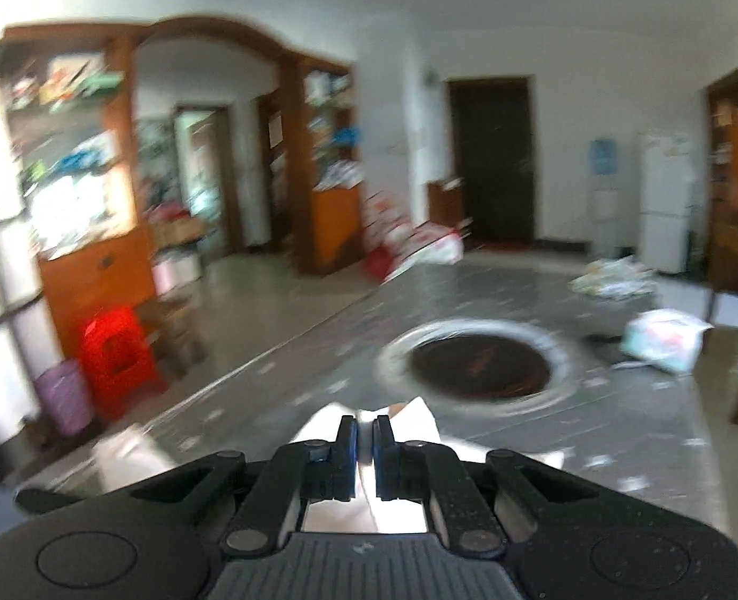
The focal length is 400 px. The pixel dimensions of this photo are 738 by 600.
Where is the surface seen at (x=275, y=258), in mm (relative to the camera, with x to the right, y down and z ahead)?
(-1109, -507, 4601)

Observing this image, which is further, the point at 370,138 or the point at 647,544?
the point at 370,138

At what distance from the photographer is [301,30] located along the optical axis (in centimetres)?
298.3

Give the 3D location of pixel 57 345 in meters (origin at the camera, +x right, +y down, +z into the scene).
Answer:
(-1.552, 0.195, 1.508)

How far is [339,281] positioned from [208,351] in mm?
1487

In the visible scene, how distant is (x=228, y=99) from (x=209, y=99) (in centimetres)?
29.0

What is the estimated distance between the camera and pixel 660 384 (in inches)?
17.93

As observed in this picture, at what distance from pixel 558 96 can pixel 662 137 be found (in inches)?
48.49

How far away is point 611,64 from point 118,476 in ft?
15.756

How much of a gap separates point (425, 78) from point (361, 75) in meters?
0.715

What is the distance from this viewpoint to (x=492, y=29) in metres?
3.574

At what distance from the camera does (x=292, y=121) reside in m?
3.254

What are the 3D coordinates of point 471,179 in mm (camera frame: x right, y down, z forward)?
(1189, -1416, 4375)

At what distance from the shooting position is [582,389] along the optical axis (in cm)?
47.8

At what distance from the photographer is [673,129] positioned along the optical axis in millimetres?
2899

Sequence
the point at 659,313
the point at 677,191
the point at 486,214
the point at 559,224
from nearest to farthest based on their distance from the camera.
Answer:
the point at 659,313, the point at 677,191, the point at 559,224, the point at 486,214

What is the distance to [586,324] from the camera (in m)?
0.672

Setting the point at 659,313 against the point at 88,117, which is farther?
the point at 88,117

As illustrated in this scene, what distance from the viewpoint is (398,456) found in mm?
97

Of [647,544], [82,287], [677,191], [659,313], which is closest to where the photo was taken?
[647,544]

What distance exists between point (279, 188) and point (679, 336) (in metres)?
3.773

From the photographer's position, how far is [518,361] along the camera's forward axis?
1.904 ft

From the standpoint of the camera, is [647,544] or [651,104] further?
[651,104]
